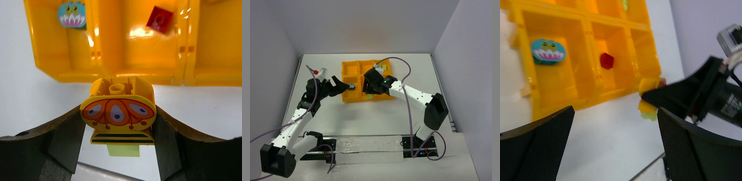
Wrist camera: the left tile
What width must the gripper clear to close on the red brick at (159, 19) (meters)? Answer in a sentence.
The red brick at (159, 19) measures 0.032 m across.
Depth comparison between the tray at (61, 73) and the red brick at (159, 19): which is farther? Answer in a sentence.
From the camera's viewpoint, the farther of the tray at (61, 73) and the red brick at (159, 19) is the tray.
